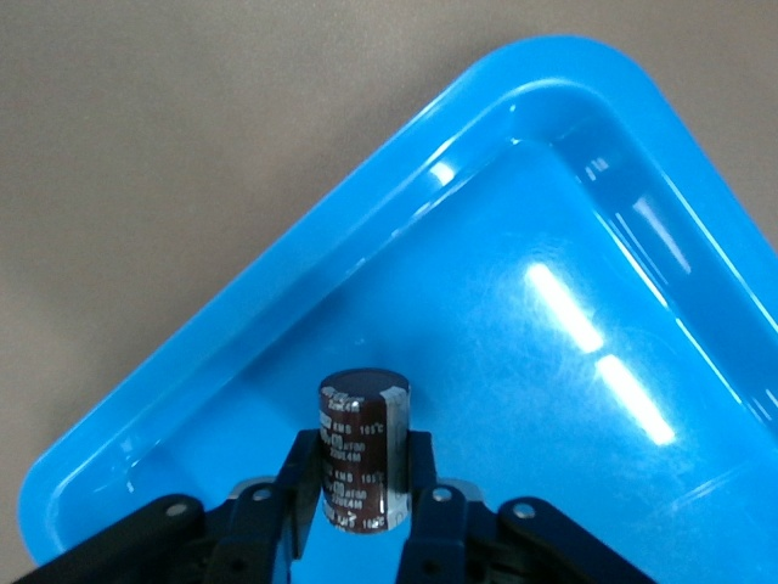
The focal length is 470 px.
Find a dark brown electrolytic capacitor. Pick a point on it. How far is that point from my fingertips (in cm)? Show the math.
Where the fingertips would meet: pixel (363, 475), depth ≈ 16.4 cm
Dark brown electrolytic capacitor: pixel (362, 448), depth ≈ 13.9 cm
Forward = object depth − fingertip depth = 13.9 − 16.4 = -2.5 cm
Right of the fingertips ≈ 0.1 cm
Down from the fingertips ≈ -1.8 cm
Total distance = √(forward² + right² + down²) = √((-2.5)² + 0.1² + (-1.8)²) = 3.1 cm
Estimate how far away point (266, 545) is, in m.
0.091
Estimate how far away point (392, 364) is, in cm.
17.5
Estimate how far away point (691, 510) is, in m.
0.182
